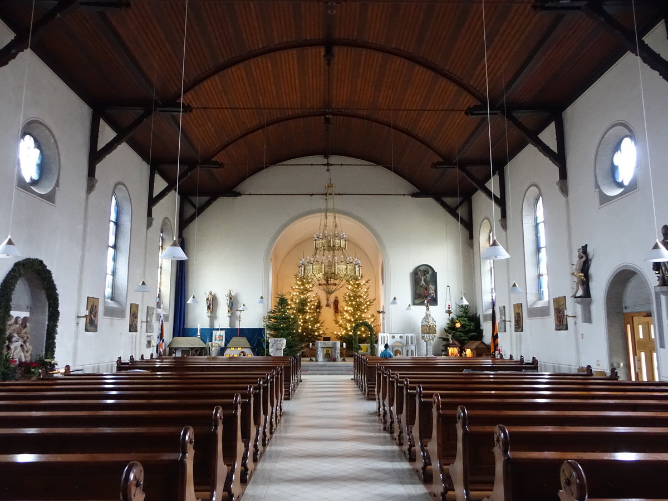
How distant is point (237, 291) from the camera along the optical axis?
1786 cm

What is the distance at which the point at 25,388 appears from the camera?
505 centimetres

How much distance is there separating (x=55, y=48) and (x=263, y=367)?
6.48m

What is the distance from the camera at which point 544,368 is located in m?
11.7

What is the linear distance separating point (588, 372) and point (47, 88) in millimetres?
9920

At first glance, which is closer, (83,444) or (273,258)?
(83,444)

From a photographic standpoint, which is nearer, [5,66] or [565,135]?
[5,66]

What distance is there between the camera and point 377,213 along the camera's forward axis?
60.5ft

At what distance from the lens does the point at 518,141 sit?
12.9 m

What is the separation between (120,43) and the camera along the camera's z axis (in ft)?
28.3

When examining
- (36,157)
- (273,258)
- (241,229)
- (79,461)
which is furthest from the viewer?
(273,258)

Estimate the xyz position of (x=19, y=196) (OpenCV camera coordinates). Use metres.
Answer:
(-4.98, -0.86, 7.98)

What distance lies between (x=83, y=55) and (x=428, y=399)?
830cm

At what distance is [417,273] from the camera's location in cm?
1803

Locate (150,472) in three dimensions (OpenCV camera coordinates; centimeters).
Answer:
(-85, 103, 234)

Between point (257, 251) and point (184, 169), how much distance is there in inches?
162

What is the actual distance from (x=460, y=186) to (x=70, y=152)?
12.1 m

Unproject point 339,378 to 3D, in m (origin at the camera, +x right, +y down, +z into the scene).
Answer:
(0.15, 3.73, 14.68)

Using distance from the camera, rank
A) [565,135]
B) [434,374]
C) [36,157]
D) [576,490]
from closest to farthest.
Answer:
[576,490] → [434,374] → [36,157] → [565,135]

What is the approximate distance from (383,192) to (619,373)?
35.8ft

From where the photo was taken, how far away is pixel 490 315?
16141mm

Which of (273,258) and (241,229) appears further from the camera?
(273,258)

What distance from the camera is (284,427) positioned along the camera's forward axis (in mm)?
7133
